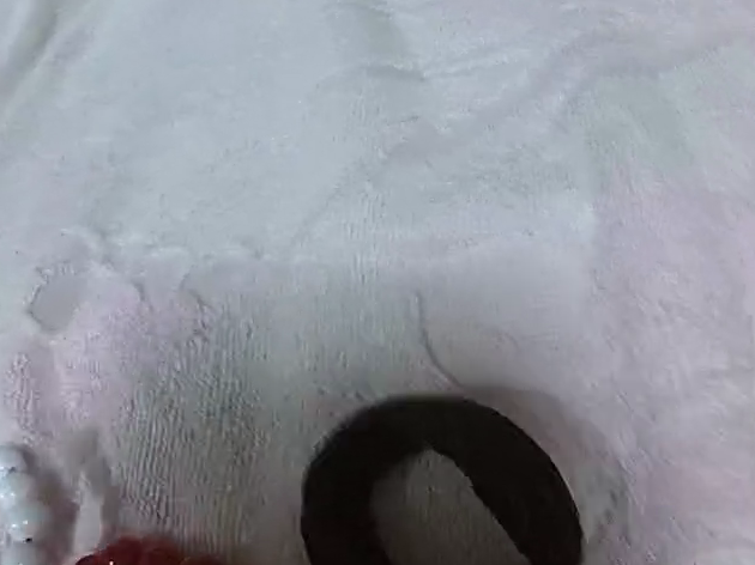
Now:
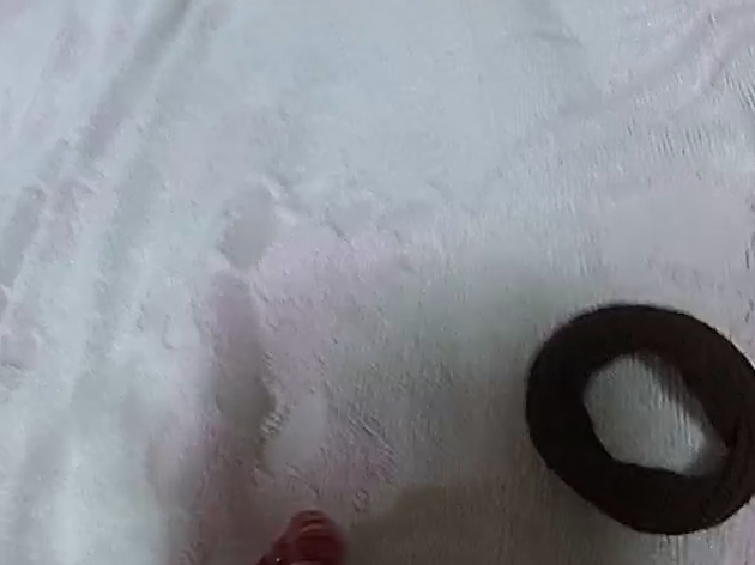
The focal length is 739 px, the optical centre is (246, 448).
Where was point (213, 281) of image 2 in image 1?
[21, 345]
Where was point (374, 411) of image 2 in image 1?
[162, 491]
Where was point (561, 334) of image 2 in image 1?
[349, 428]
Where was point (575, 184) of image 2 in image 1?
[391, 241]
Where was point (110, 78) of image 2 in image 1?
out of view
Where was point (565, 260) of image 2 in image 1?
[369, 328]
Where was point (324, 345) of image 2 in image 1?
[119, 417]
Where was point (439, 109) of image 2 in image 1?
[263, 154]
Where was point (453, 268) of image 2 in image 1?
[252, 336]
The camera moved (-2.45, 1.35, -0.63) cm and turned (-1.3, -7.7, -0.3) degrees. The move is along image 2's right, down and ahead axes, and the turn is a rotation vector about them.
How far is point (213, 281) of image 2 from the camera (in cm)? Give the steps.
Match in image 1: (21, 345)
Lens distortion: too large to triangulate
Depth ~ 20.6 cm
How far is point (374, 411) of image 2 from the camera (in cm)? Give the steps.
Match in image 1: (162, 491)
Lens distortion: small
Corrected for the turn = (162, 491) rotated by (1.3, 7.7, 0.3) degrees = (262, 474)
Disparity in x = 262 - 374 = -112 px
Pixels from centre = 262 - 246 = 16 px
Depth = (focal length * move right - pixels from centre * move ahead) / disparity = (739 * (-2.45) - 16 * (-0.63)) / (-112) = (-1810.55 - (-10.08)) / (-112) = -1800.47 / (-112) = 16.1 cm
